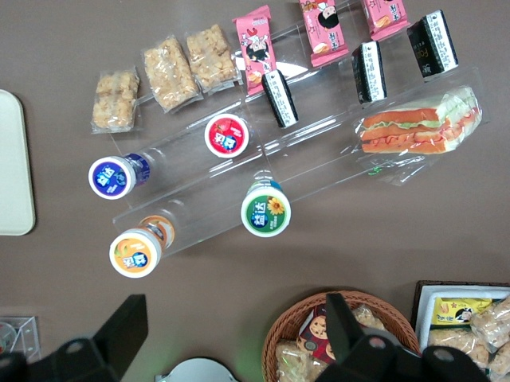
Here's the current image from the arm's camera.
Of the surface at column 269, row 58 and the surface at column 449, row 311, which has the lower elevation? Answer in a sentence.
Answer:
Of the surface at column 269, row 58 and the surface at column 449, row 311, the surface at column 449, row 311 is lower.
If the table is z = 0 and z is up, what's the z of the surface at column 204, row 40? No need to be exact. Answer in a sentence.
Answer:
The surface at column 204, row 40 is 3 centimeters above the table.
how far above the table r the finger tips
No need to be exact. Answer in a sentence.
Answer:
The tool tip's height over the table is 41 centimeters.
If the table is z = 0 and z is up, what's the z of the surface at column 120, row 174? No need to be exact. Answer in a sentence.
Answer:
Relative to the table, the height of the surface at column 120, row 174 is 17 centimeters.
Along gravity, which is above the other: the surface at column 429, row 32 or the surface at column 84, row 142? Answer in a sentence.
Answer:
The one that's higher is the surface at column 429, row 32.
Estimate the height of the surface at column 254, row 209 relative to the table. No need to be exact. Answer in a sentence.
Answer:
Relative to the table, the height of the surface at column 254, row 209 is 23 centimeters.
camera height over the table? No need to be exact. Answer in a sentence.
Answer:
The lens's height over the table is 55 centimeters.
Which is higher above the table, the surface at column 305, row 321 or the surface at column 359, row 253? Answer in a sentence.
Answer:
Of the surface at column 305, row 321 and the surface at column 359, row 253, the surface at column 305, row 321 is higher.
